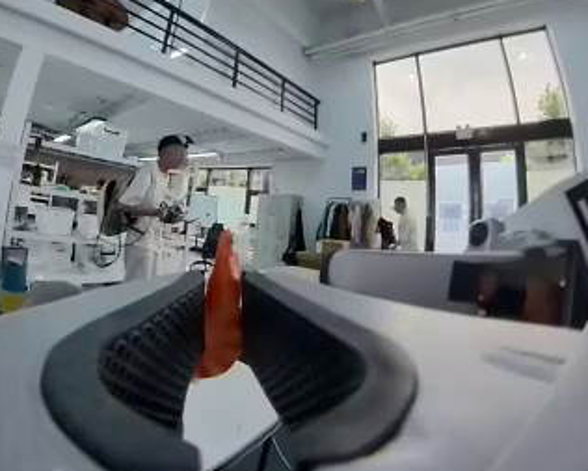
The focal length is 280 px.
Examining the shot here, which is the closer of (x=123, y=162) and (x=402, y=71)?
(x=123, y=162)

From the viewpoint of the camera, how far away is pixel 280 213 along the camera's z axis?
590.9cm

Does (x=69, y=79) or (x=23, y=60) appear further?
(x=69, y=79)

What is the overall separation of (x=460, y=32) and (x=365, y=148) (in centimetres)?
293.1

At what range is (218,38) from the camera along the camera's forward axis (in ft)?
10.35

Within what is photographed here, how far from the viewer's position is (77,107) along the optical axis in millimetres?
3208

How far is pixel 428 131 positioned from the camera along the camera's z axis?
16.254 feet

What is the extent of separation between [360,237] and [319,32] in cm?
446.7

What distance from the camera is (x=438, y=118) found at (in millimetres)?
4861

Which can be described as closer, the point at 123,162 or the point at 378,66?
the point at 123,162

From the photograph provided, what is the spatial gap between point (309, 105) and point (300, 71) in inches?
30.09

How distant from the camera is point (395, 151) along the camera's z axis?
527.7cm

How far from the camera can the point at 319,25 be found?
5.21 metres

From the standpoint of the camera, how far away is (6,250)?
1548 millimetres

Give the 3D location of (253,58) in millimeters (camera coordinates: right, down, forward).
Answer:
(-542, -2730, 3771)

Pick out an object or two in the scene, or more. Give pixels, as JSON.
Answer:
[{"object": "shrimp", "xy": [220, 306]}]

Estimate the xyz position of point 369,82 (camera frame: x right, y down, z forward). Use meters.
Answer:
(1.675, -2.979, 5.220)

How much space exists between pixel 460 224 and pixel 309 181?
115.29 inches
